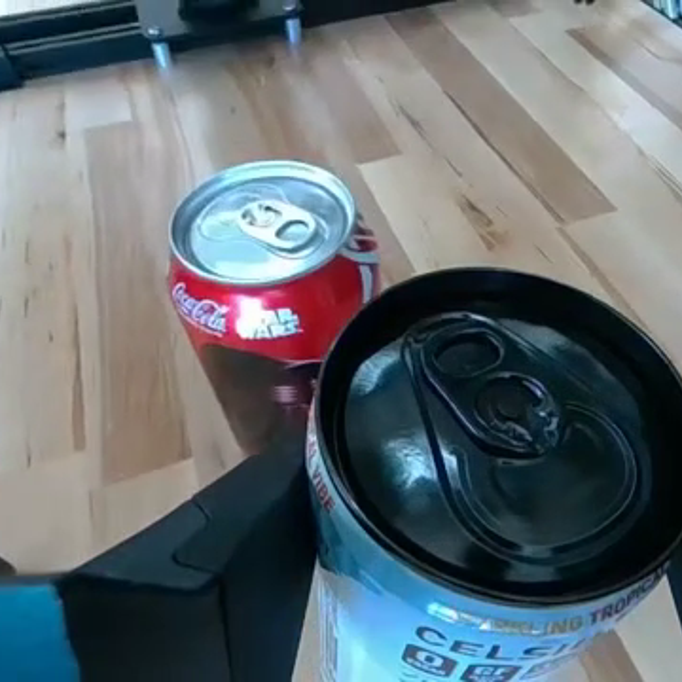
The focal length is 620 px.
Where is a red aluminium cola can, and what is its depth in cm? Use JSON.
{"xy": [273, 247], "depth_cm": 17.3}
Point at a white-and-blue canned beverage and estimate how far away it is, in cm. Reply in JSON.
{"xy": [506, 466], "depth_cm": 7.7}
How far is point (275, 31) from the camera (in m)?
0.508
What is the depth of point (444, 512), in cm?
7.4
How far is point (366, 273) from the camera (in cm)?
18.4
